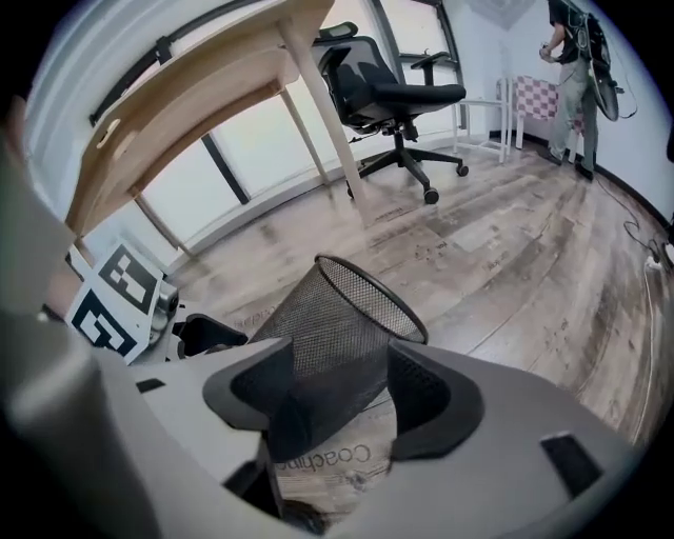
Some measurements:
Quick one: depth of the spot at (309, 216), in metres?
Approximately 0.814 metres.
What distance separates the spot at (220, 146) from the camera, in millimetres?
Somewhere near 916 millimetres.
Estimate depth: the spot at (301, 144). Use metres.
Depth: 1.135 metres.
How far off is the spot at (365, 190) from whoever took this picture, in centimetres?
Its depth is about 83.5 centimetres.
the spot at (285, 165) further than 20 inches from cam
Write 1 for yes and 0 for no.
1
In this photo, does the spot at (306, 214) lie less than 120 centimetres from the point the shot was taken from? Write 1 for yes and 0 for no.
1
